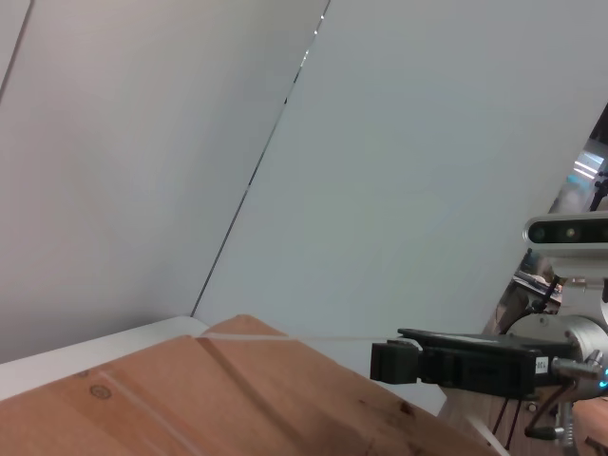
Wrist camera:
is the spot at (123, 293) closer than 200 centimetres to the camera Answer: yep
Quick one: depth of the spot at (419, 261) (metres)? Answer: That's 0.76 metres.
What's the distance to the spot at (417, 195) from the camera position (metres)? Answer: The depth is 0.76 metres.
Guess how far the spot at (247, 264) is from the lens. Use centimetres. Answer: The depth is 89 centimetres.
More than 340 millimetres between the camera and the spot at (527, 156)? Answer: yep
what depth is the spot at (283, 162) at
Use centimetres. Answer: Estimated at 86 centimetres.
